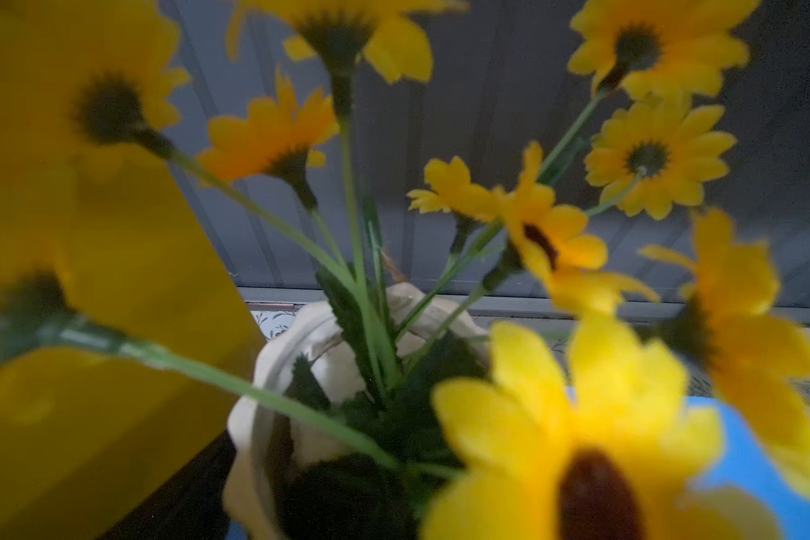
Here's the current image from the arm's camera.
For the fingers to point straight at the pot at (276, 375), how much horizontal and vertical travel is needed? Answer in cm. About 3.5 cm left and 1.8 cm up.
